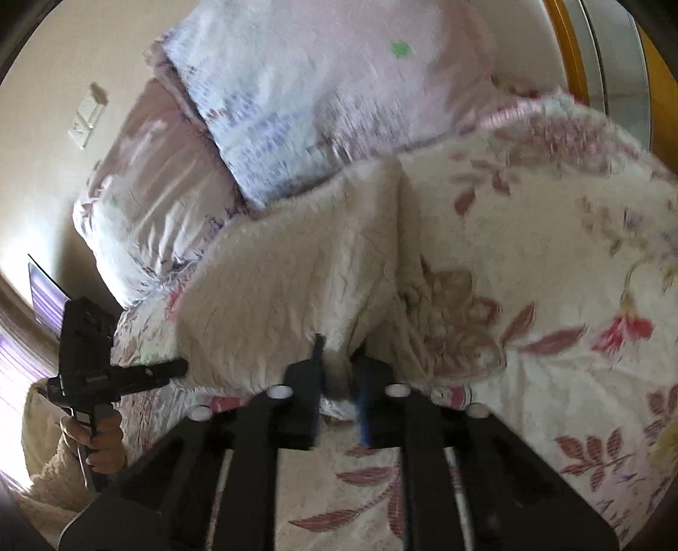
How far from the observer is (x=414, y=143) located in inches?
11.59

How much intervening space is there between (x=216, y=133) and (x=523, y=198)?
393mm

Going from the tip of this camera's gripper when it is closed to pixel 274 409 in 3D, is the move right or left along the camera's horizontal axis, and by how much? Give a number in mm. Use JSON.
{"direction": "left", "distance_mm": 21}

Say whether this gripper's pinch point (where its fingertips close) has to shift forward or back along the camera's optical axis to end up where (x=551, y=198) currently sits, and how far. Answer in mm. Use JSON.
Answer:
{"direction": "forward", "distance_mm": 25}

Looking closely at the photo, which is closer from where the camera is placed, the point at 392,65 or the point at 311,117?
the point at 392,65

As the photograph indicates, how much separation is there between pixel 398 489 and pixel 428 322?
0.10 m

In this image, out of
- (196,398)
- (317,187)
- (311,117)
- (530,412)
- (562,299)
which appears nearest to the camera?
(530,412)

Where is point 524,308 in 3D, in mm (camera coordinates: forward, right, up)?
(124, 108, -19)

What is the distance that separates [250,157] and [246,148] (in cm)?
1.5

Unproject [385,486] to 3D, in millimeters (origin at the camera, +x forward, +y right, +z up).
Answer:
(103, 24, -111)

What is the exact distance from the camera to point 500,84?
272 mm

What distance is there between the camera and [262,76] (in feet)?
0.80

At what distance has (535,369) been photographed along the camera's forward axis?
0.334ft

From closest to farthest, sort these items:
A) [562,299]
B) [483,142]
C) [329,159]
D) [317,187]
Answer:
[562,299] < [483,142] < [329,159] < [317,187]

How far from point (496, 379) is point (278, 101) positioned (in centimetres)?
34.6

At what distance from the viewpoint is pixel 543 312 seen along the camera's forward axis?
0.12 metres

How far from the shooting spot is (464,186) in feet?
0.70

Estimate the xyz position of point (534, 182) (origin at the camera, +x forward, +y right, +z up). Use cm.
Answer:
(17.2, 17.1, 8.1)

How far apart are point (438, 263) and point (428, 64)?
0.758ft

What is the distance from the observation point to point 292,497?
11.8 cm

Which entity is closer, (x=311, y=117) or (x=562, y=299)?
(x=562, y=299)

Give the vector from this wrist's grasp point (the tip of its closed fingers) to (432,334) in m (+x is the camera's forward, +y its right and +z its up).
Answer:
(0.019, 0.055, 0.001)

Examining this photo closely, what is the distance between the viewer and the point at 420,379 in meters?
0.13

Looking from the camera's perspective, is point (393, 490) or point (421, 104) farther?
point (421, 104)

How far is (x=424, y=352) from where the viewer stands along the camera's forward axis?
138mm

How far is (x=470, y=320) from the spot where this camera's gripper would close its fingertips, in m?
0.08

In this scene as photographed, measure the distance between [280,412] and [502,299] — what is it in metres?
0.14
